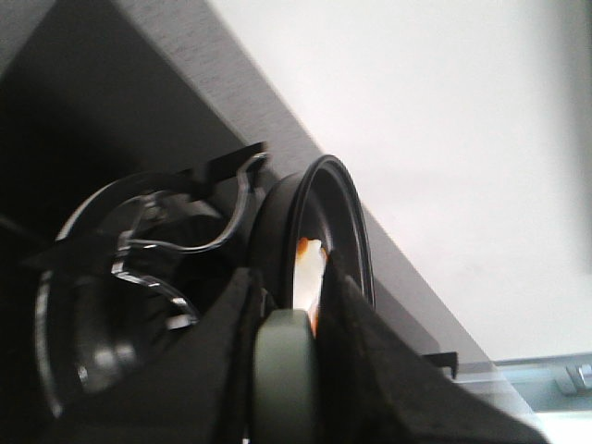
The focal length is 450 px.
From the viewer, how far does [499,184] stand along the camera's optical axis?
22.49 inches

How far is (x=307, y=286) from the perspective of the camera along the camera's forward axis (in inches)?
9.72

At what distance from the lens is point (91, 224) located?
9.66 inches

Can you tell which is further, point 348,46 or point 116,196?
point 348,46

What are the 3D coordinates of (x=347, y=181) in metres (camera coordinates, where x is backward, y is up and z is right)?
(-0.279, 0.012, 0.031)

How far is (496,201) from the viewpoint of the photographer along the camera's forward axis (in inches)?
23.65

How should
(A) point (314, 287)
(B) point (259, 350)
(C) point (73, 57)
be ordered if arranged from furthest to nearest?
1. (C) point (73, 57)
2. (A) point (314, 287)
3. (B) point (259, 350)

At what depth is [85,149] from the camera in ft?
0.88

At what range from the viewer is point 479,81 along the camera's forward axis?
0.45 m

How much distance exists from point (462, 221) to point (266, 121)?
0.34 meters

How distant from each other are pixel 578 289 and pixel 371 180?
1.492 feet

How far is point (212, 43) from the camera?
41.4cm

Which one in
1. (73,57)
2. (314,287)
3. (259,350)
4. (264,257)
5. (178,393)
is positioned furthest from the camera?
(73,57)

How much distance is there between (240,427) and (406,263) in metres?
0.71

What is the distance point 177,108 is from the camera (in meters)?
0.35

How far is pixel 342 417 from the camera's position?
0.08 meters

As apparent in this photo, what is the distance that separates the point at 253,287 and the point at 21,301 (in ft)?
0.53

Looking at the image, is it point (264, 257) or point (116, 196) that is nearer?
point (264, 257)

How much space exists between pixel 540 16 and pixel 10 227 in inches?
16.30

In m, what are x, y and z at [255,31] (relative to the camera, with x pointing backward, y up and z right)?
(-0.440, 0.164, -0.039)

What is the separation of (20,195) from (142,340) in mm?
95

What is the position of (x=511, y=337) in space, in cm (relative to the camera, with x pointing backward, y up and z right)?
(-99.9, -29.6, 47.0)

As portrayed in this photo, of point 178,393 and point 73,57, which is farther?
point 73,57
